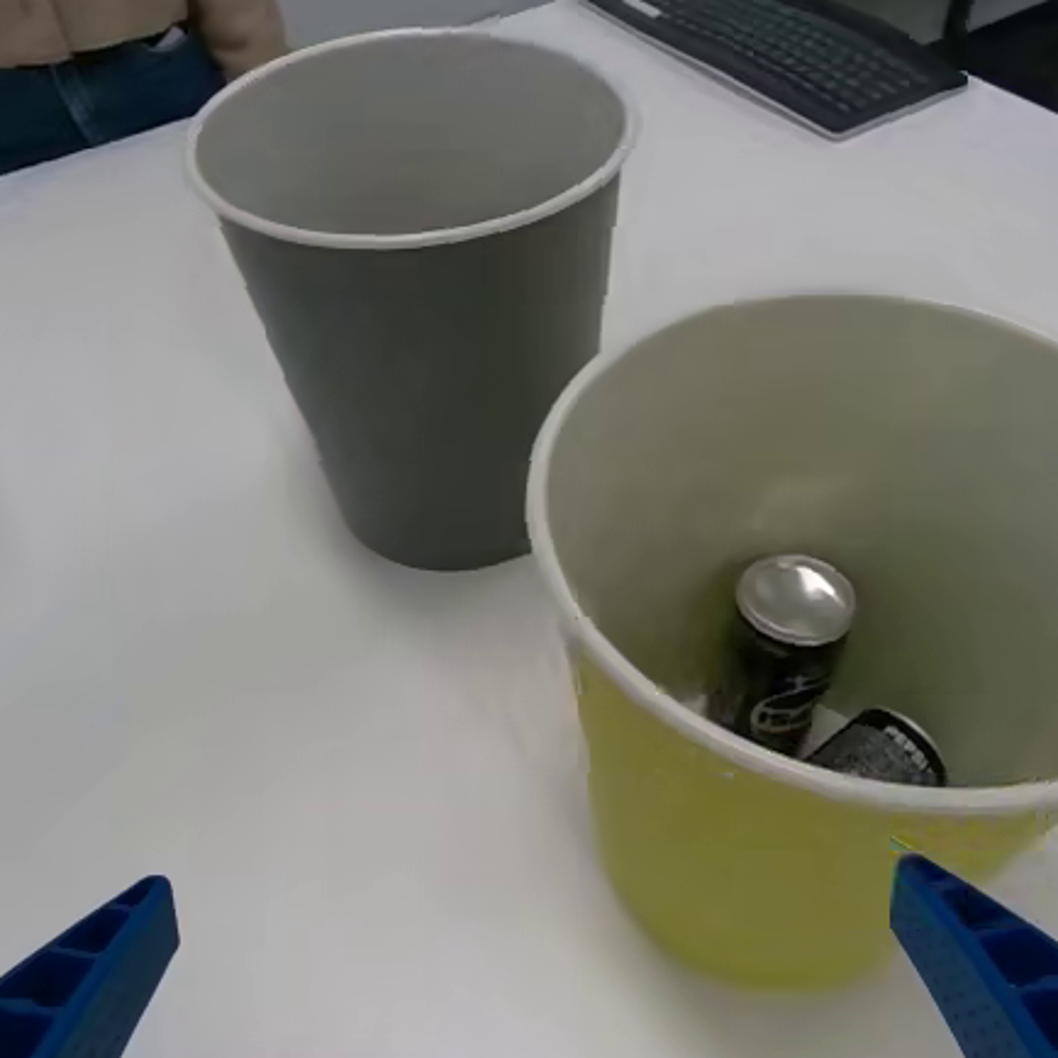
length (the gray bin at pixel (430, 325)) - 27 centimeters
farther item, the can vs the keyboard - The keyboard
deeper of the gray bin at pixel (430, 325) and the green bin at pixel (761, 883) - The gray bin
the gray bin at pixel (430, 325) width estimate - 18 centimeters
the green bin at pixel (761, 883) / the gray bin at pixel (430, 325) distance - 26 centimeters
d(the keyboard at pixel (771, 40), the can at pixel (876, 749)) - 82 centimeters
